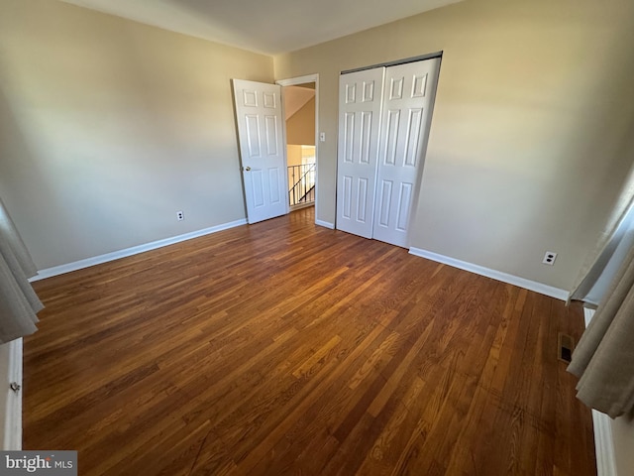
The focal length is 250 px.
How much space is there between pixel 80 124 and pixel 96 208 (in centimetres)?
82

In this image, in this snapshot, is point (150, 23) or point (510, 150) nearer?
point (510, 150)

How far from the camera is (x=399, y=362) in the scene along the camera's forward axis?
1551mm

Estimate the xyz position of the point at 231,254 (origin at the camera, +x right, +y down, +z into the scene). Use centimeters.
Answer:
(-102, 19, 295)

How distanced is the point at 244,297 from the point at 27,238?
6.93 feet

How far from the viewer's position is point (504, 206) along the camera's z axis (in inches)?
87.9

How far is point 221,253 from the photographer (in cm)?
297

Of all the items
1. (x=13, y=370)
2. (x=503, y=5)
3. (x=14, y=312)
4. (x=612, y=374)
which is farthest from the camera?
(x=503, y=5)

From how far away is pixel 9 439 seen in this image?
3.56 feet

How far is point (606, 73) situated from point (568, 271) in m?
1.44

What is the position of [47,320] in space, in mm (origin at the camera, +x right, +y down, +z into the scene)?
(-2048, 628, 1880)

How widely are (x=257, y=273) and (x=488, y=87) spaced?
265cm

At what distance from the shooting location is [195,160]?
3.21m

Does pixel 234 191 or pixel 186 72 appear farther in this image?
pixel 234 191

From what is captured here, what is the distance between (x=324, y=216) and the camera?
3816mm

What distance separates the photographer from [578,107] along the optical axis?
5.83ft

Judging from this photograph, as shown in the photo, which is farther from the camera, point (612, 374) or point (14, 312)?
point (14, 312)

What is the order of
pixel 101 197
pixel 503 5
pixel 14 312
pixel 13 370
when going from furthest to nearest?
pixel 101 197, pixel 503 5, pixel 13 370, pixel 14 312

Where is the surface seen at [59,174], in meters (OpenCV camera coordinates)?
(-2.44, -0.61, 2.35)

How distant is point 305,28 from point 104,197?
9.12ft

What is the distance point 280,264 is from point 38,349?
6.08 ft

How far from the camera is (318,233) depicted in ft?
11.7

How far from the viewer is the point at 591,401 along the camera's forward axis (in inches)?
37.2
